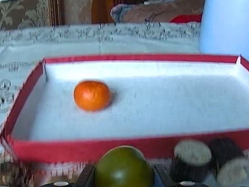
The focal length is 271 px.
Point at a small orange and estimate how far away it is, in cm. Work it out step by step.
Pixel: (91, 95)
Edges: (73, 96), (113, 96)
Apparent span = 113 - 73 = 40 px
Physical span ≈ 4.7 cm
Distance = focal length · physical span / apparent span = 271 · 4.7 / 40 = 31.8 cm
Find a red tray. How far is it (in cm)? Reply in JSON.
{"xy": [91, 148], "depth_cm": 23.1}
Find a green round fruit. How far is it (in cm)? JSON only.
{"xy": [123, 174], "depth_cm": 13.7}
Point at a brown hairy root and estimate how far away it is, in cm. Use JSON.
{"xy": [8, 176], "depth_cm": 20.0}
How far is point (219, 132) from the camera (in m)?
0.237
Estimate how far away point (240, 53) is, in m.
0.463
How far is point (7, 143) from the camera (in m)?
0.223
